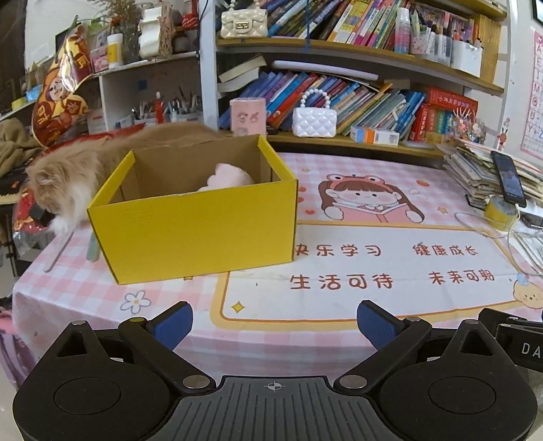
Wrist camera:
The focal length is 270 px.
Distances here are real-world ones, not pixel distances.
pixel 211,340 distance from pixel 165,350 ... 0.200 meters
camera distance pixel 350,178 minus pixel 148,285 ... 0.288 meters
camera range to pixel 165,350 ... 0.070 meters
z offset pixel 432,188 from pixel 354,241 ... 0.186 meters
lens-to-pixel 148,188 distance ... 0.451 meters
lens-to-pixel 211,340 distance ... 0.250 meters
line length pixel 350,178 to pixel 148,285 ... 0.478 meters
